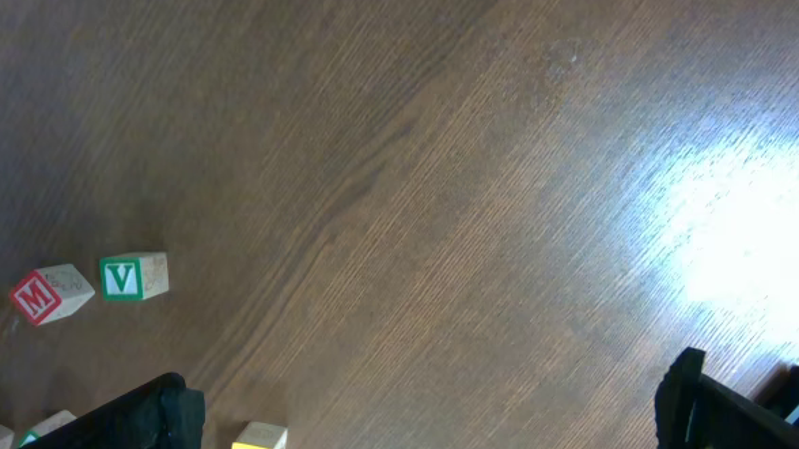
**Question:** If the small block near (261, 444) slid into the red-faced cube near (55, 290), which way would the red-faced cube near (55, 290) get knocked from the camera's view, left or right?
Options: right | left
**Answer:** left

**Question:** Pushing a blind up over this picture from the bottom, which disappears first: the green-faced cube near (133, 272) or the small block near (261, 444)?
Options: the green-faced cube | the small block
**Answer:** the small block

**Question:** If this image were projected onto a see-through screen, is the green-faced cube near (133, 272) on the right or left for viewers behind the screen?
Options: right | left
**Answer:** right

**Question:** If the small block near (261, 444) were slid sideways to the farther side edge of the photo, which edge would it reach, left or right?
Options: left | right
**Answer:** right

**Question:** Would pushing the green-faced cube near (133, 272) toward the gripper mean moving it leftward in the camera's view?
Options: no | yes
**Answer:** no

